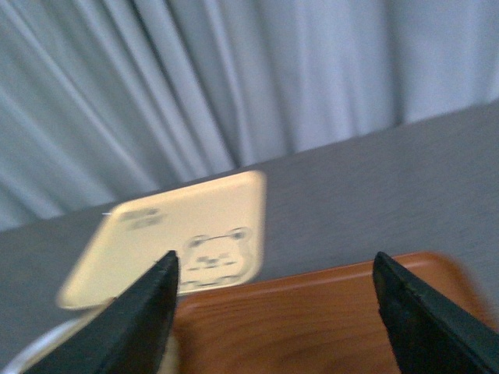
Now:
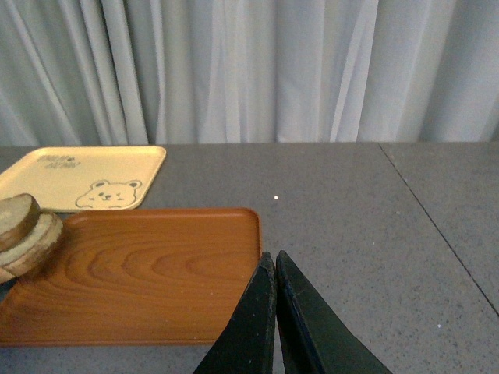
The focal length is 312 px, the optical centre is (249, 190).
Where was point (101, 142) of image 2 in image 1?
[179, 180]
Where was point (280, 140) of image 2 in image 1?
[410, 119]
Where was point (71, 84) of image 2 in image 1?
[130, 123]
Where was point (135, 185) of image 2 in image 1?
[241, 235]
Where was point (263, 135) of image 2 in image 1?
[381, 118]
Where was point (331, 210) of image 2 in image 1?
out of view
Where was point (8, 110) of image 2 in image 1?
[76, 171]
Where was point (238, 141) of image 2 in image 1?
[350, 136]
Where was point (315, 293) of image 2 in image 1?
on the gripper
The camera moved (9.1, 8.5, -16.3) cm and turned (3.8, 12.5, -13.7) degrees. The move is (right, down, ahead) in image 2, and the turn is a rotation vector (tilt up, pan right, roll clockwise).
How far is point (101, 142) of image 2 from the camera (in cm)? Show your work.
Match in image 1: (179, 180)
Lens distortion: small
Without the rotation = (179, 180) rotated by (-3.8, -12.5, 13.7) degrees = (106, 175)
Parallax in y = 175 - 142 = 33 px
Pixels from centre = 175 - 190 = -15 px
Depth = (focal length * move down - pixels from centre * move ahead) / parallax = (312 * 8.5 - (-15) * (-16.3)) / 33 = (2652 - 244.5) / 33 = 2407.5 / 33 = 73.0 cm
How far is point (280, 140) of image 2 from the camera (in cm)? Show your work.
Match in image 1: (410, 119)
Lens distortion: small
Without the rotation = (410, 119) rotated by (-3.8, -12.5, 13.7) degrees = (339, 174)
Parallax in x = 339 - 280 = 59 px
Pixels from centre = 339 - 249 = 90 px
Depth = (focal length * move right - pixels from centre * move ahead) / parallax = (312 * 9.1 - 90 * (-16.3)) / 59 = (2839.2 - (-1467)) / 59 = 4306.2 / 59 = 73.0 cm
